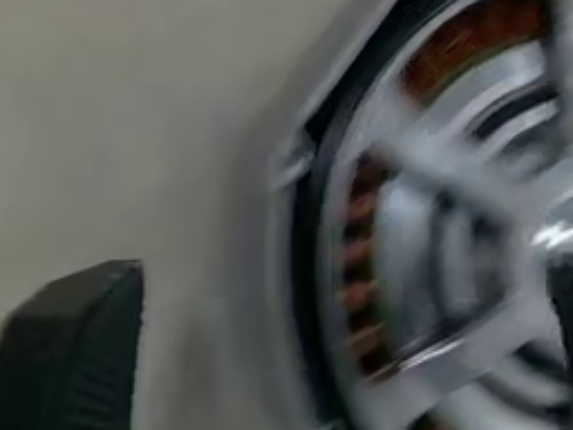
Q: How far away does the spot at 515,86 sit from the point where this was shot?
A: 12.9cm.
Q: Say how far the spot at 177,406 is from the spot at 189,21.
A: 5.7cm.
Q: Estimate the distance that separates the spot at 515,86 and the spot at 301,408.
A: 5.7cm.
Q: Tell me how far into the scene the spot at 301,408 sits, measured from the camera.
A: 13.5cm.
Q: please estimate depth for the spot at 477,260
A: 12.9cm.
